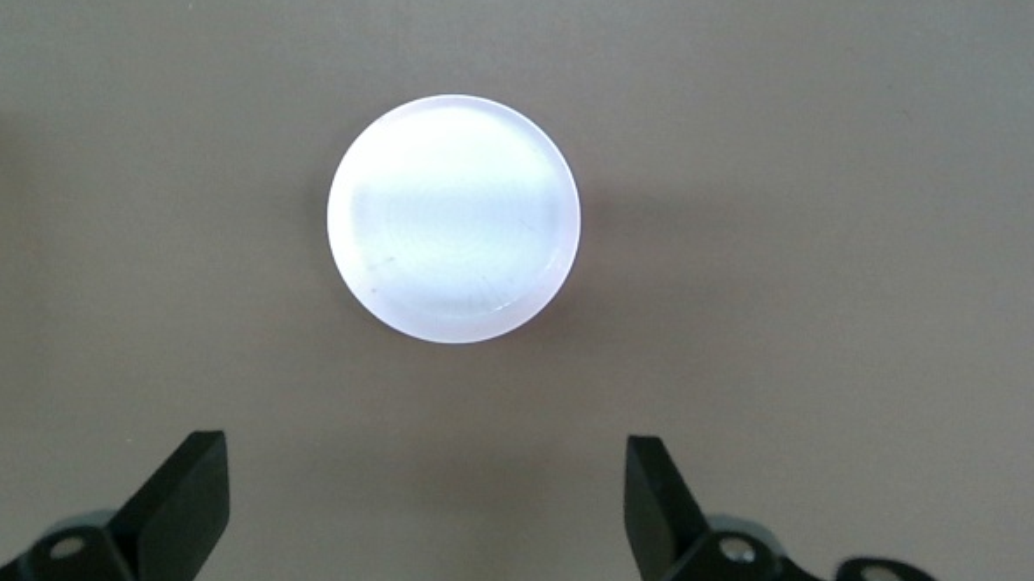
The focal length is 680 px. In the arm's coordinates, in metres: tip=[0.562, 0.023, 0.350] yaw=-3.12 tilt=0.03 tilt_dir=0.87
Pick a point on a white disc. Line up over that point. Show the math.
White disc: pixel (452, 210)
Going straight down, the gripper lands at: (470, 219)
Offset right in the picture: about -0.014 m
Offset up in the picture: about 0.007 m
Picture right, in the arm's axes = (cos(yaw), sin(yaw)) = (cos(-3.12), sin(-3.12)) = (-1.000, -0.022)
Picture up, in the arm's axes = (-sin(yaw), cos(yaw)) = (0.022, -1.000)
Move = offset right * picture right + offset up * picture up = -0.014 * (-1.000, -0.022) + 0.007 * (0.022, -1.000) = (0.014, -0.007) m
Goal = tip + move = (0.562, 0.023) + (0.014, -0.007) = (0.576, 0.016) m
Length of the move = sqrt(0.014^2 + (-0.007)^2) = 0.016 m
Lined up to begin with (within 0.02 m)? 0.016 < 0.02, so yes
